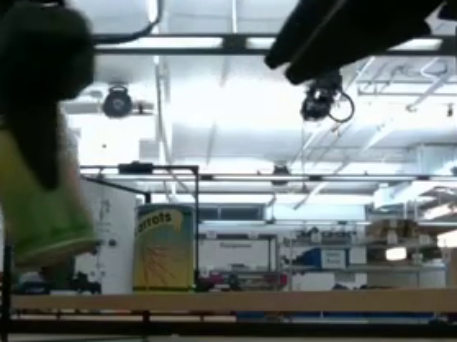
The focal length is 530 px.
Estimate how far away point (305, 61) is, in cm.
31.7
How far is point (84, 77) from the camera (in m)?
0.422
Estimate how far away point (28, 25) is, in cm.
30.2
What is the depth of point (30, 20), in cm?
30.4
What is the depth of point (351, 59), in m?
0.311
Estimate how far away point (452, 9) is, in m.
0.260
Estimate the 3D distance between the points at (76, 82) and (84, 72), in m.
0.016
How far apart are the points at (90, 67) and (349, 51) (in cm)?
19.6
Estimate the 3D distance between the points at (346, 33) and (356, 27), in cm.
0.6
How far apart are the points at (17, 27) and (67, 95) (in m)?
0.147
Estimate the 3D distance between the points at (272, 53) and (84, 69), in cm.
14.2
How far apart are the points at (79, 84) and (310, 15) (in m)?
0.184
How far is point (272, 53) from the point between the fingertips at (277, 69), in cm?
3.8
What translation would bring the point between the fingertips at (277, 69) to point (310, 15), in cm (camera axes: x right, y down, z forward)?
2.8, -4.7, 2.3
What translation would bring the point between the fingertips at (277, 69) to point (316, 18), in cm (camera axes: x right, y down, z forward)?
3.3, -4.5, 2.4
